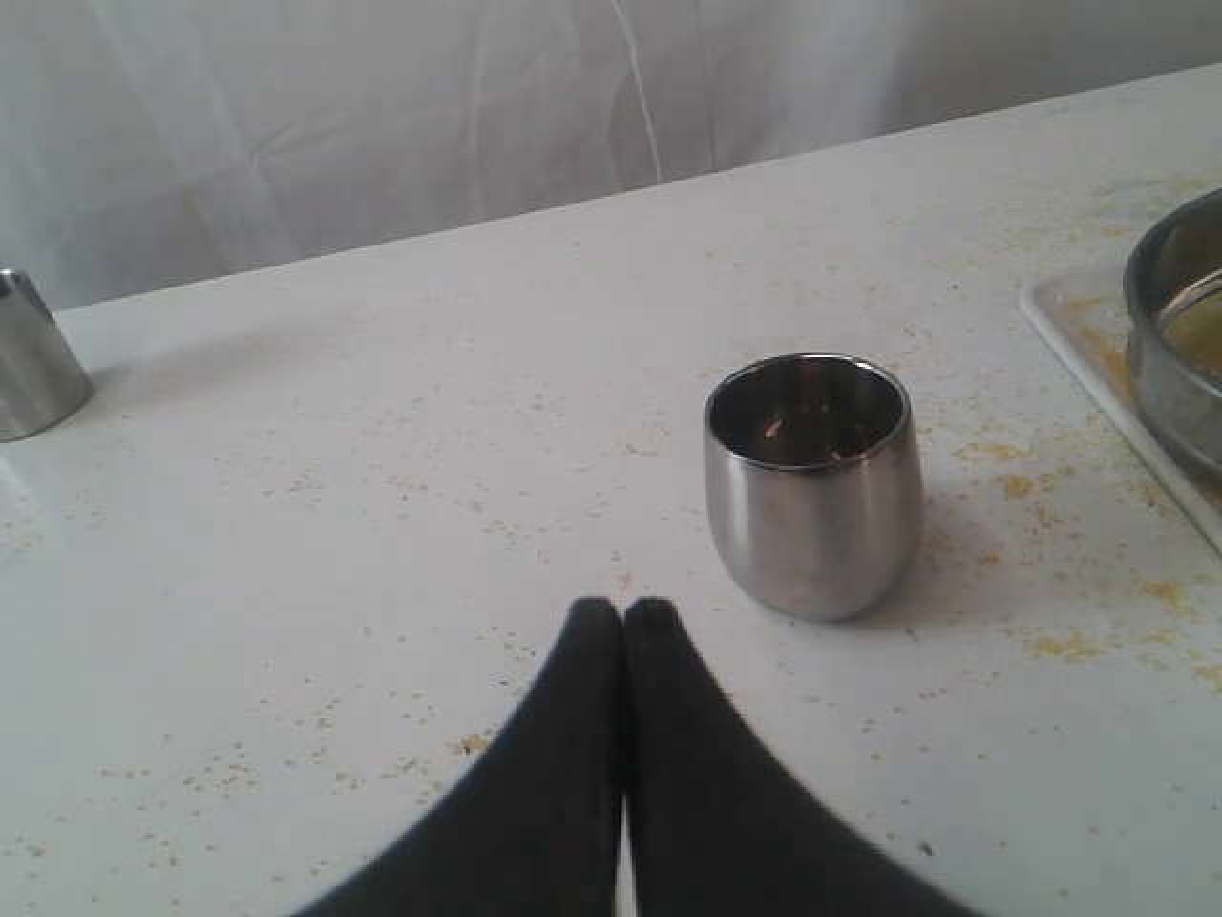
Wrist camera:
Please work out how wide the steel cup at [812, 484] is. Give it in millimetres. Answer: 69
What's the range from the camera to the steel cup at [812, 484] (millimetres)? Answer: 282
